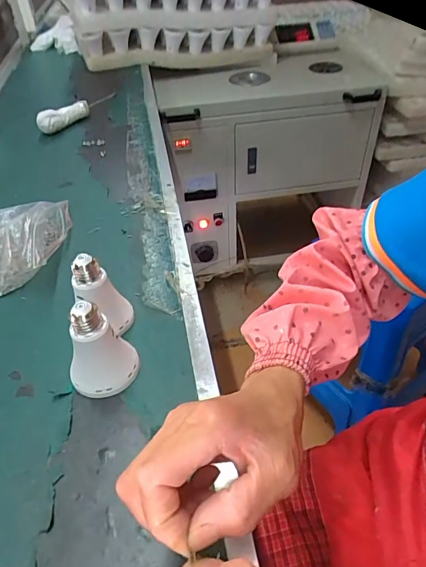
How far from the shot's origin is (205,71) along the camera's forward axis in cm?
125.4

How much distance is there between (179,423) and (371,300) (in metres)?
0.241

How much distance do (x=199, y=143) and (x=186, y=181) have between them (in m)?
0.114

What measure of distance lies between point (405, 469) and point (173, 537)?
0.277 metres

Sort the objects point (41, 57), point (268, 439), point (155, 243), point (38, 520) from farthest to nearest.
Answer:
point (41, 57) → point (155, 243) → point (38, 520) → point (268, 439)

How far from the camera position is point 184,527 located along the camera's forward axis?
21.4cm

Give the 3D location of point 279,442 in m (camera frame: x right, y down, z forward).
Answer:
(0.039, 0.093, 0.242)

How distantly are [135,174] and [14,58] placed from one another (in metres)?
1.102

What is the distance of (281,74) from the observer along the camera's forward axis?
1231 mm

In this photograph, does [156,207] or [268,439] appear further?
[156,207]

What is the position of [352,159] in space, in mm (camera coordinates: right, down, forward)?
(431, -384, 1282)

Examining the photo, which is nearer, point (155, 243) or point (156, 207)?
point (155, 243)

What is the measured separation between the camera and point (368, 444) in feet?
1.486

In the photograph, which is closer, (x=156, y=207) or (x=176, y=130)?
(x=156, y=207)

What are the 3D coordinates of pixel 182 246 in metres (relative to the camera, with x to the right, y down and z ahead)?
(-0.040, -0.049, 0.546)

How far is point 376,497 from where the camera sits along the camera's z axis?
1.301ft

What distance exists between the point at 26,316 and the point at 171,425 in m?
0.300

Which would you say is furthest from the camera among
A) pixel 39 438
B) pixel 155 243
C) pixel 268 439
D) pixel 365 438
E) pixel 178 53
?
pixel 178 53

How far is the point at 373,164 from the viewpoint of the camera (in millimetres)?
1308

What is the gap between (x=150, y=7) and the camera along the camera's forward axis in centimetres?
112.6

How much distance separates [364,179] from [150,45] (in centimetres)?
76.7

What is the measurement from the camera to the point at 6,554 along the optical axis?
298 mm

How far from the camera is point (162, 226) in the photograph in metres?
0.590
